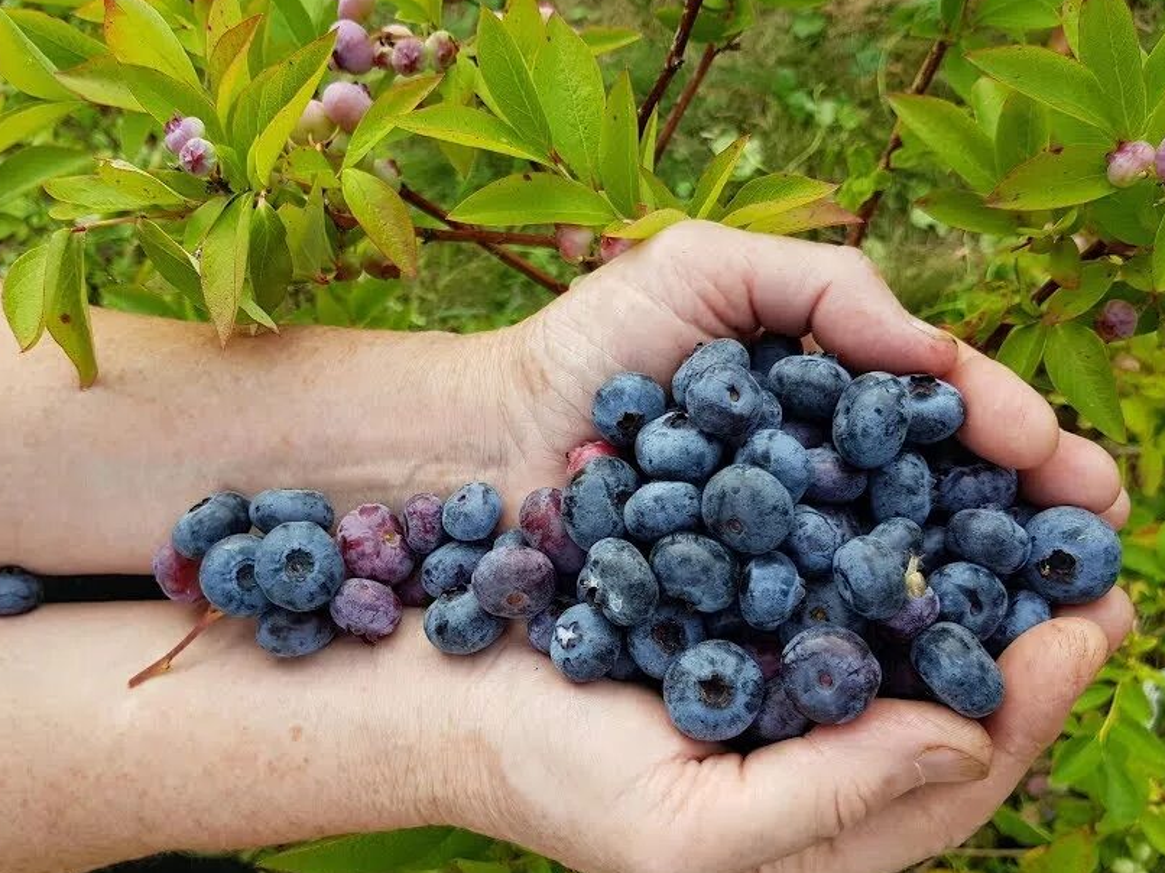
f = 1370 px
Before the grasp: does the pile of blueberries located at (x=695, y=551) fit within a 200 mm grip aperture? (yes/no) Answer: Yes
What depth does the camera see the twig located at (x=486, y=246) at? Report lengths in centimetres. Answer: 32.0 cm
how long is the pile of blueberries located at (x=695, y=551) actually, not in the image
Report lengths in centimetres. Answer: 17.3 cm
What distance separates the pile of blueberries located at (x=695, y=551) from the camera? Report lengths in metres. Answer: 0.234 m
